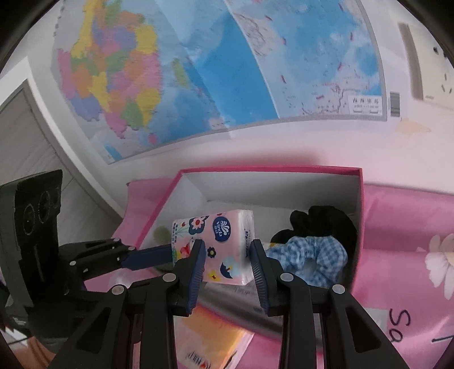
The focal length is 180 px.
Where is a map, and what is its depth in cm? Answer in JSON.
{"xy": [227, 71], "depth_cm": 16.4}
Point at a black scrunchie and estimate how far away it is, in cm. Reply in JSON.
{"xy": [321, 221], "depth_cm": 18.3}
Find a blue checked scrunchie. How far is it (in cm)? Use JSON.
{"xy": [315, 255], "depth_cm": 14.4}
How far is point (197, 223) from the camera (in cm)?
13.6
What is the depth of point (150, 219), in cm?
26.1
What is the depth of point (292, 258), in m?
0.143
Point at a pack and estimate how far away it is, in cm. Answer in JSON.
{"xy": [221, 227], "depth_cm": 12.2}
